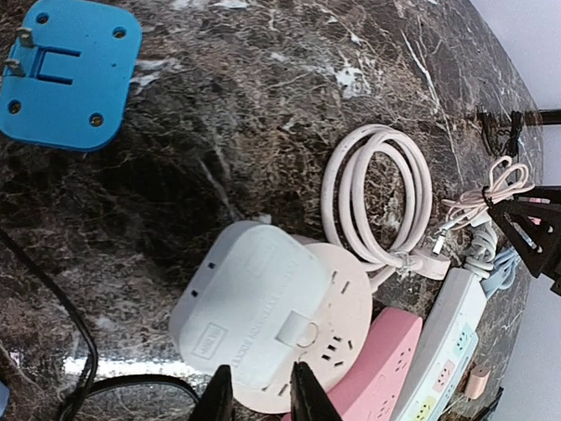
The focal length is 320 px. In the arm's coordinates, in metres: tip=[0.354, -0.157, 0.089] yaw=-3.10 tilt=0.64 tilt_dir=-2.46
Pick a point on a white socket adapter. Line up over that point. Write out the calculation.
White socket adapter: at (246, 309)
Where the gripper would land: (227, 344)
Offset right in the picture ≈ 0.009 m
Offset up in the picture ≈ 0.014 m
Picture right, in the arm's axes = (cos(yaw), sin(yaw)) = (cos(-3.10), sin(-3.10)) = (-0.999, -0.042)
Picture up, in the arm's axes = (-sin(yaw), cos(yaw)) = (0.042, -0.999)
Move = offset right * picture right + offset up * picture up = 0.009 * (-0.999, -0.042) + 0.014 * (0.042, -0.999) = (-0.008, -0.014) m
New position = tip + move = (0.354, -0.157) + (-0.008, -0.014) = (0.346, -0.171) m
Length of the move = sqrt((-0.008)^2 + (-0.014)^2) = 0.016 m
Already lined up (within 0.02 m)? 0.016 < 0.02, so yes
